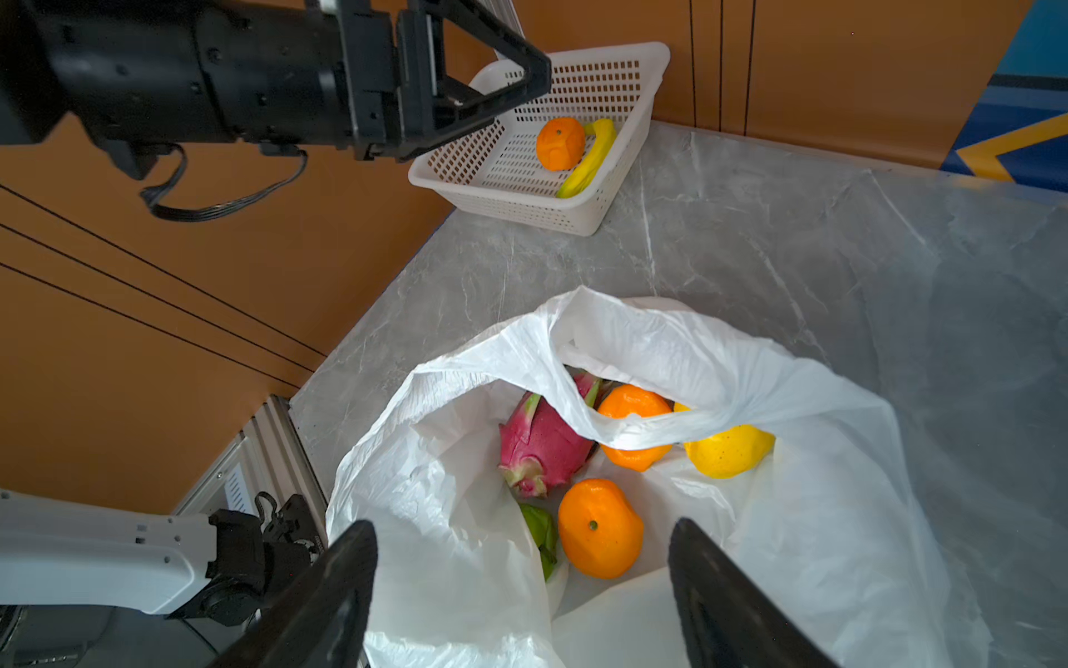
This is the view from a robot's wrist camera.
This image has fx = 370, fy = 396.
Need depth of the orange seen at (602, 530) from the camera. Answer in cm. 31.6 cm
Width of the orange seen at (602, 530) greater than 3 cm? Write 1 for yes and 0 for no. 1
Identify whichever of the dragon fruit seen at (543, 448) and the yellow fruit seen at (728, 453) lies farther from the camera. The dragon fruit
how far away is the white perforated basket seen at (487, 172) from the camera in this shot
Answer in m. 0.687 m
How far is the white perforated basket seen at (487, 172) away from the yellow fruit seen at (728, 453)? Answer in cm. 57.6 cm
